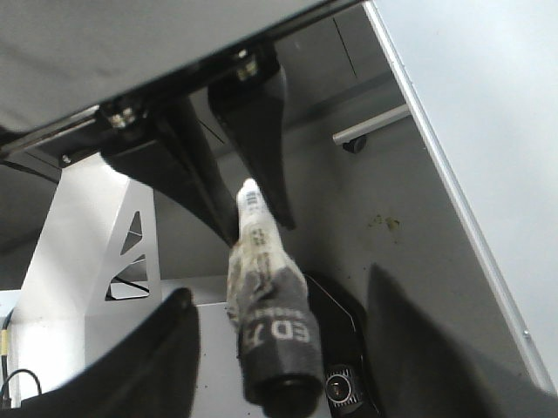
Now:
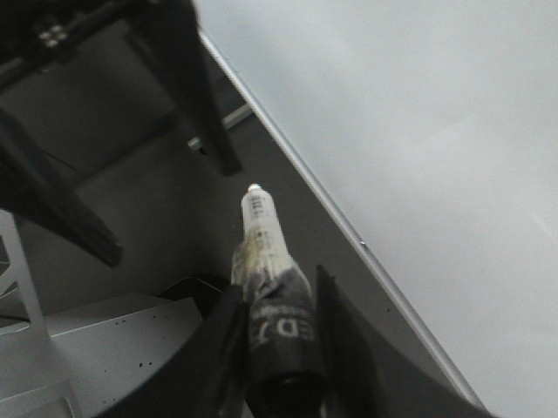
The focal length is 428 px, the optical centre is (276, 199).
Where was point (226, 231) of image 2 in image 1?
[350, 234]
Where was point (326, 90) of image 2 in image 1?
[527, 131]
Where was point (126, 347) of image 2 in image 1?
[229, 335]
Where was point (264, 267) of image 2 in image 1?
moved
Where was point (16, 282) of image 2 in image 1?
[144, 255]
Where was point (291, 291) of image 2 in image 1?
on the gripper
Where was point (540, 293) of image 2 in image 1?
out of view
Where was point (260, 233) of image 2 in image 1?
moved
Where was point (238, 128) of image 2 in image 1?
[388, 129]
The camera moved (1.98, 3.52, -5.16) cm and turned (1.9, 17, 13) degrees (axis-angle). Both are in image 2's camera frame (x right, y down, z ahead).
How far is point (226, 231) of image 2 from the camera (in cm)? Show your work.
Same point in image 1: (350, 234)
Lens distortion: small
With the camera's turn undone = (350, 234) rotated by (-1.9, -17, -13) degrees = (231, 245)
Disparity in y = 245 − 231 = 14 px
Pixels from centre = 245 − 199 = 46 px
Depth = (focal length × move down − pixels from centre × move ahead) / disparity = (428 × 3.52 − 46 × (-5.16)) / 14 = (1506.56 − (-237.36)) / 14 = 1743.92 / 14 = 124.6 cm
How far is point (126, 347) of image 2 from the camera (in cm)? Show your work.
Same point in image 1: (229, 335)
Lens distortion: small
With the camera's turn undone = (229, 335) rotated by (-1.9, -17, -13) degrees = (129, 384)
Disparity in y = 384 − 347 = 37 px
Pixels from centre = 384 − 199 = 185 px
Depth = (focal length × move down − pixels from centre × move ahead) / disparity = (428 × 3.52 − 185 × (-5.16)) / 37 = (1506.56 − (-954.6)) / 37 = 2461.16 / 37 = 66.5 cm
